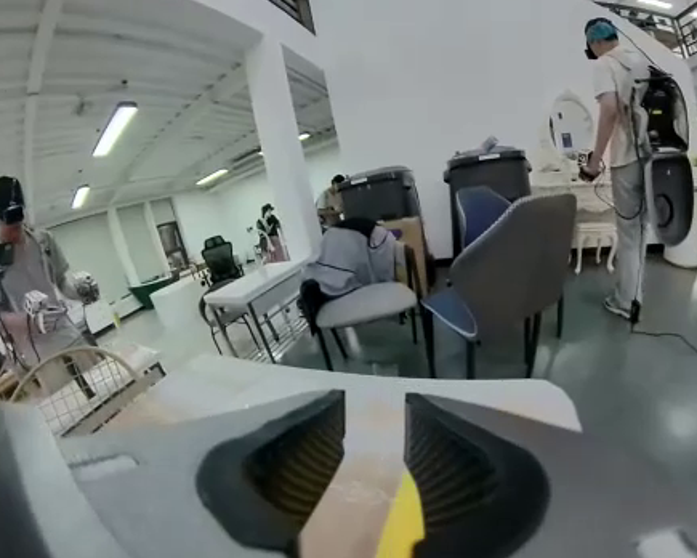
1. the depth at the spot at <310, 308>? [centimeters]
approx. 101.5 centimeters
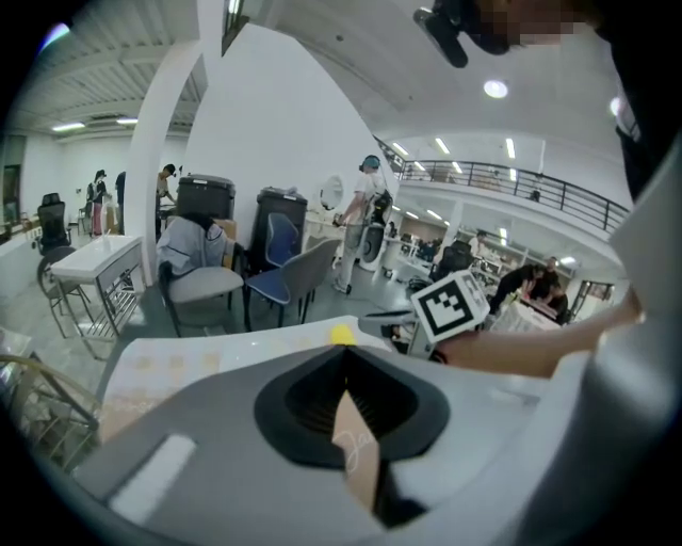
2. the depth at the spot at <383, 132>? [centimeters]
approx. 556.8 centimeters
